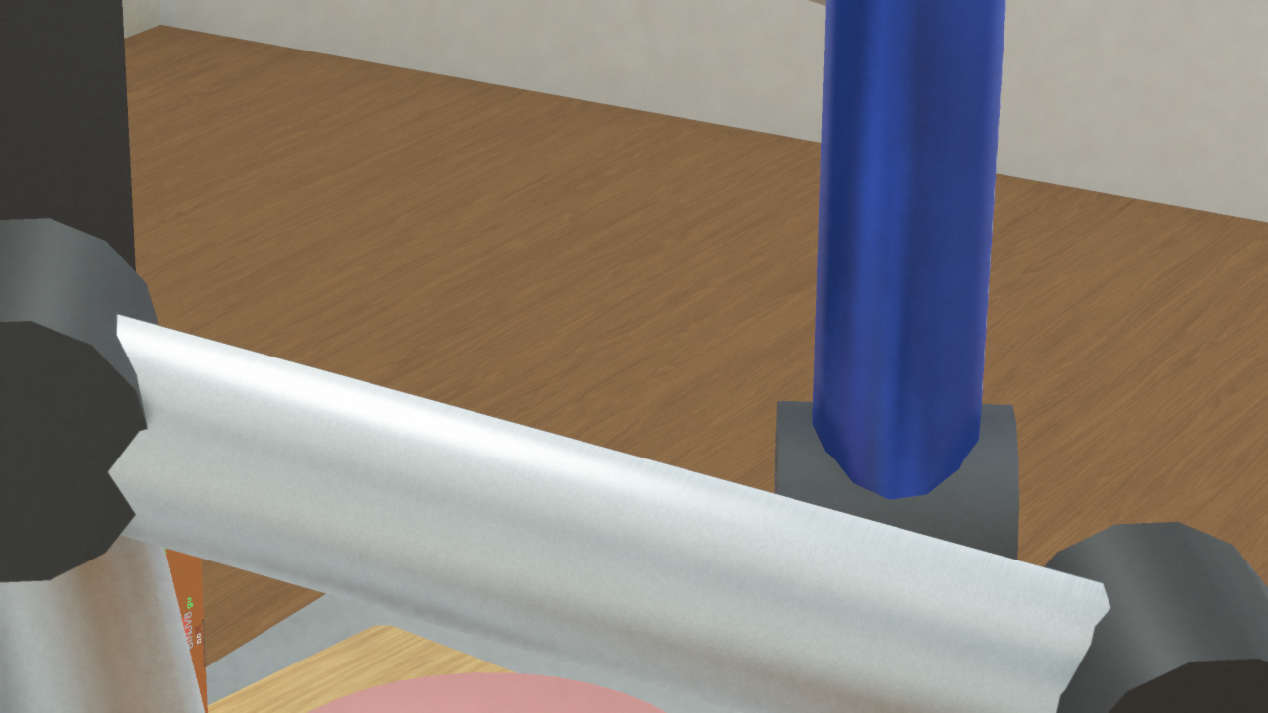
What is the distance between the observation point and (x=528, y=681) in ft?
5.922

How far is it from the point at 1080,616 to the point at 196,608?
27.54 inches

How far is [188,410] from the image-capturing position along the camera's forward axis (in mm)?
1100

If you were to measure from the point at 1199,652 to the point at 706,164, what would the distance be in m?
3.693

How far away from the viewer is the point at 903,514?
1683 mm

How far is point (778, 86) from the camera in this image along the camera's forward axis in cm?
479.7

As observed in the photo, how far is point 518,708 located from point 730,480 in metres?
1.916

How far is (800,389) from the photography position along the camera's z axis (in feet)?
12.919

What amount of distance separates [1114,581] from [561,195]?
3519mm

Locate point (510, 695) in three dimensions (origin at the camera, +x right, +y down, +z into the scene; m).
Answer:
(-0.063, 0.174, 1.795)

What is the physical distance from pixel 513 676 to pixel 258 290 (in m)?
2.465

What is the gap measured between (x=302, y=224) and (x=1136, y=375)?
112.0 cm

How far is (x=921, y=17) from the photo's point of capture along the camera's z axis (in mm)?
1549

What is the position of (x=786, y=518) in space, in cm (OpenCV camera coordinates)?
(4.7, 5.0, 107.8)

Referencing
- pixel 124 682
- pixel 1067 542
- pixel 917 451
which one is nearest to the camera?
pixel 124 682

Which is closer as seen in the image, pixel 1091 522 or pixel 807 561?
pixel 807 561

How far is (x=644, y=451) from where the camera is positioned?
3.769 m

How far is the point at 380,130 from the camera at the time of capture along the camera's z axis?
483.1 cm

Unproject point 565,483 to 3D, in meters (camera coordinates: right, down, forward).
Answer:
(-0.021, 0.039, 1.084)

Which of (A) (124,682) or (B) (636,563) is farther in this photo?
(A) (124,682)

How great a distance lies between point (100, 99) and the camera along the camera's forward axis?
208.2 cm

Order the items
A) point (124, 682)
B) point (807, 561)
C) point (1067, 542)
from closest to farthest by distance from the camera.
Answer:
1. point (807, 561)
2. point (124, 682)
3. point (1067, 542)

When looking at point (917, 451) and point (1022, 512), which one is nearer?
point (917, 451)
